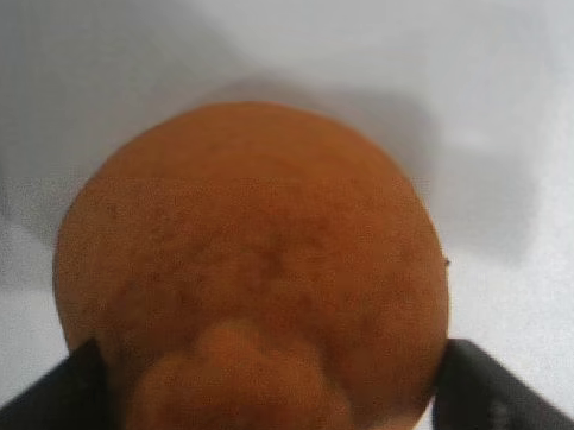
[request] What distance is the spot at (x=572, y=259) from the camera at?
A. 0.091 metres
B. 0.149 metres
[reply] B
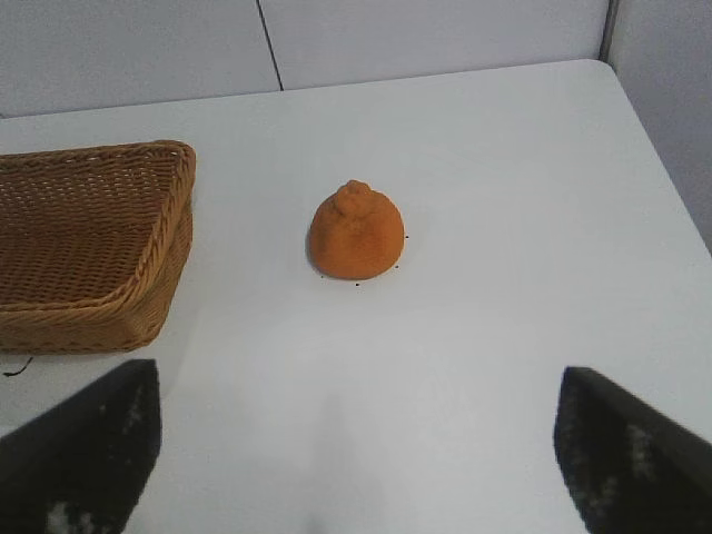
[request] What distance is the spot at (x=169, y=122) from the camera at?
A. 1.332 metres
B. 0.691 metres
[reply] B
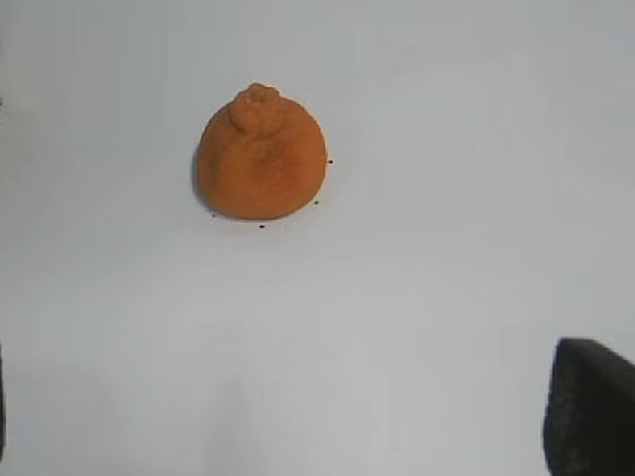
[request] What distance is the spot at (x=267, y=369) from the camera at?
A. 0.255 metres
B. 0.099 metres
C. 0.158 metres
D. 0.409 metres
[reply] D
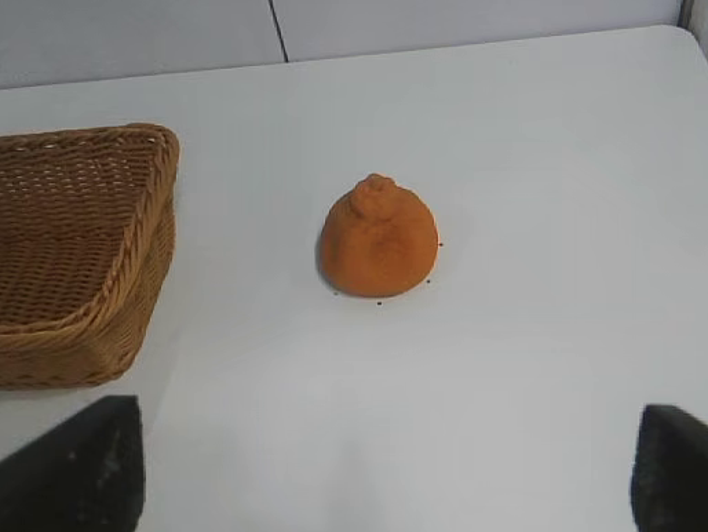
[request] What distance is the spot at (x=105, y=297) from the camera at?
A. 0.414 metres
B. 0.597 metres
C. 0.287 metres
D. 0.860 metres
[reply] A
